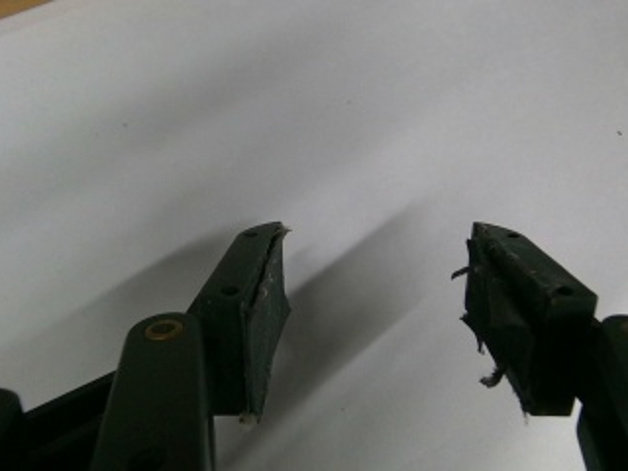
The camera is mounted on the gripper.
Question: please estimate depth for point [462, 212]
Give it in centimetres.
Answer: Around 13.7 centimetres

Question: Next: point [464, 83] or point [422, 434], which is closer to the camera?
Answer: Point [422, 434]

Question: Quick one: depth of point [222, 373]? Give it in centimetres.
Answer: Around 7.2 centimetres

Question: How far does point [69, 295] lie from the point of view of this shot? Give it in centimetres.
Answer: Around 10.9 centimetres

Question: Does the gap between the lens and point [303, 209] exceed 5 centimetres? Return a boolean.
Answer: True

Question: How far off is point [436, 103] from whoever took this picture? Give it in centimetres.
Answer: Around 14.4 centimetres

